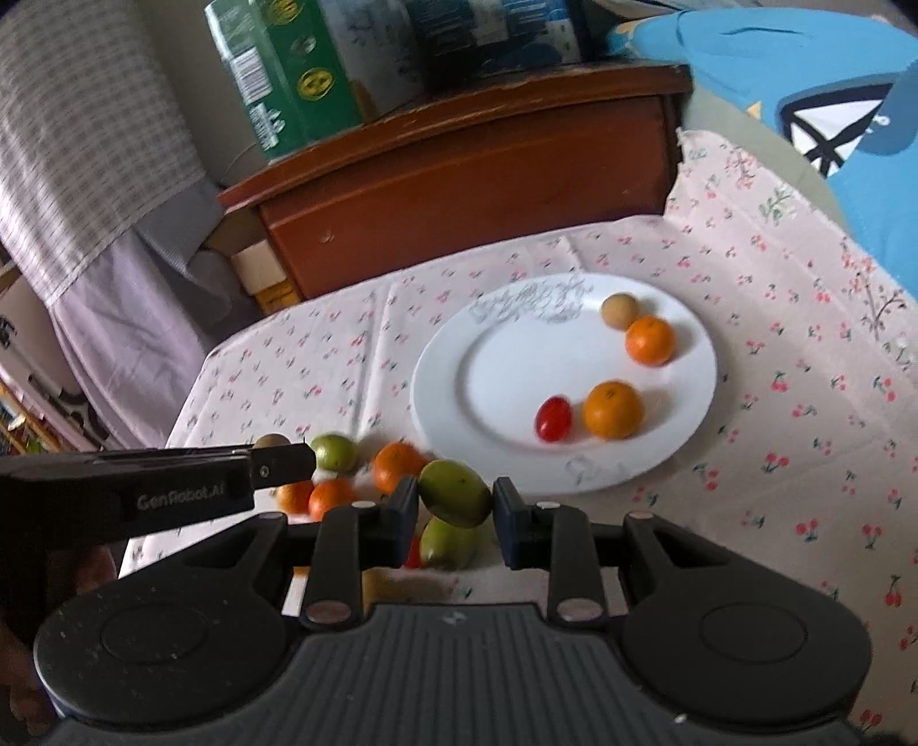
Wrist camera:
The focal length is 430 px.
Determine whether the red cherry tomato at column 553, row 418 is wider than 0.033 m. no
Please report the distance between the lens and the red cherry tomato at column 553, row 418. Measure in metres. approximately 0.232 m
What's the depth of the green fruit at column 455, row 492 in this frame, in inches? approximately 5.4 in
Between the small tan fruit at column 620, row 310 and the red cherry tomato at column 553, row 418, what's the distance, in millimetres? approximately 102 mm
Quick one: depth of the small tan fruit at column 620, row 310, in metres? approximately 0.276 m
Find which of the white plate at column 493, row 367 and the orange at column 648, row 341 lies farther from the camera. the white plate
